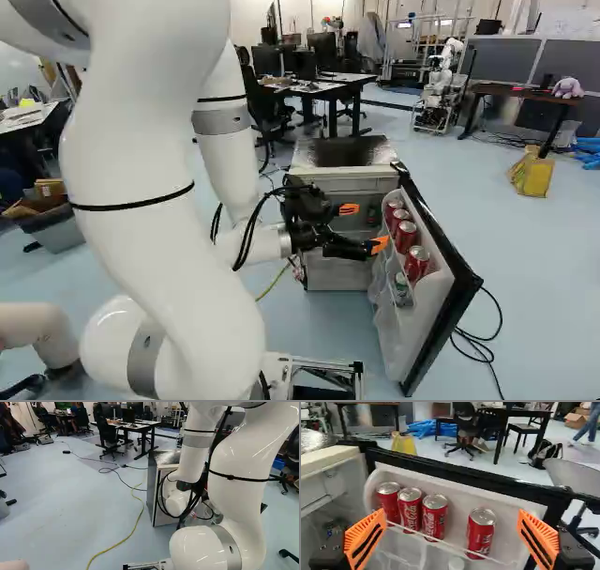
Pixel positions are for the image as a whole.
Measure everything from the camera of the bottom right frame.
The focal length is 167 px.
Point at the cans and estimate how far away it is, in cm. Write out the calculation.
Position in the image: (434, 518)
Opposite edges: (435, 494), (435, 537)
Size in the image = 537 - 494 = 43 px
Actual size ≈ 9.6 cm
Depth = focal length * actual size / size in the image = 167 * 9.6 / 43 = 37.3 cm
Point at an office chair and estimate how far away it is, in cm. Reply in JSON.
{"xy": [594, 485], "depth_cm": 89.1}
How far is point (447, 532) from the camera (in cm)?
39.9
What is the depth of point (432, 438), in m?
3.361
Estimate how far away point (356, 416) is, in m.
3.110
